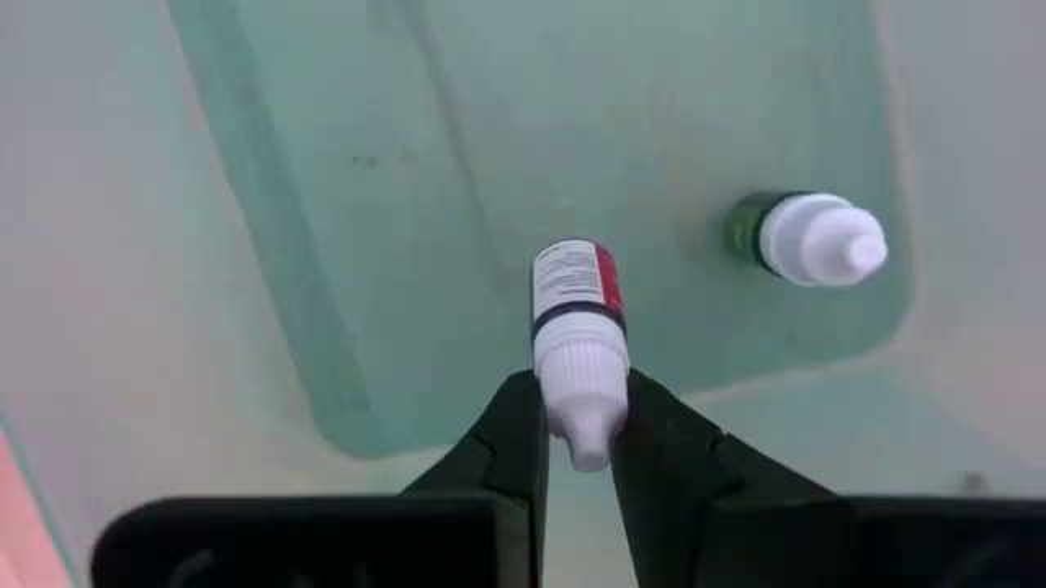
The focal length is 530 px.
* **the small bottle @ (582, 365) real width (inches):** 0.6
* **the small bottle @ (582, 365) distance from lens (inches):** 3.5
